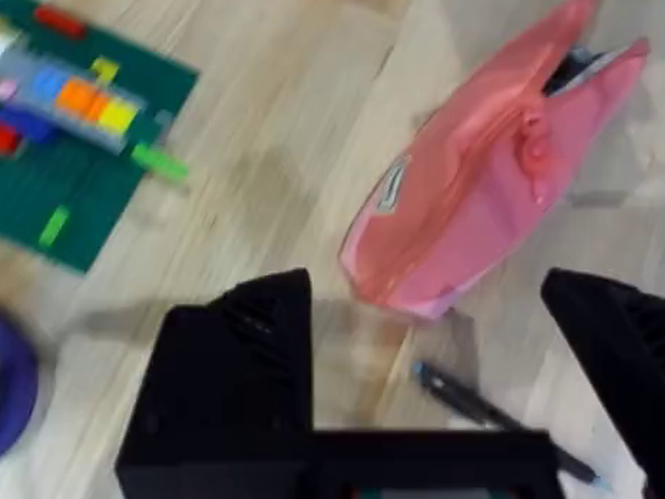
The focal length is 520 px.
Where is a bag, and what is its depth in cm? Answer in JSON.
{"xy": [465, 195], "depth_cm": 27.3}
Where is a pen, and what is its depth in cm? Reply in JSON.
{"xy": [459, 397], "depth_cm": 32.9}
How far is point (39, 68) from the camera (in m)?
0.287
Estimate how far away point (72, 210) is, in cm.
33.3
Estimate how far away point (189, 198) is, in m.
0.346
